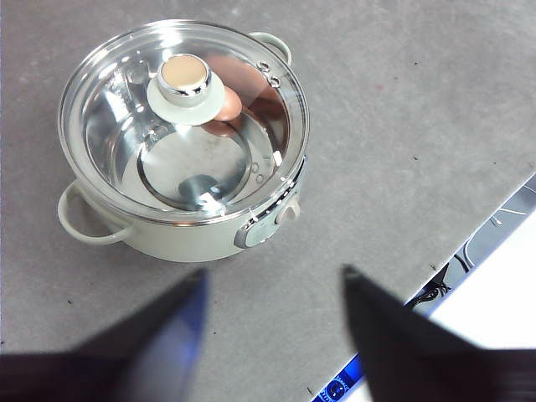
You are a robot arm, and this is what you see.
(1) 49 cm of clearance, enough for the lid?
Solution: Yes.
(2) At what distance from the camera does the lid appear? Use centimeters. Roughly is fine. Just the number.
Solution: 34
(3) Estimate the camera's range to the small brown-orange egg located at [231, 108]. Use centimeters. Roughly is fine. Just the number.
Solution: 42
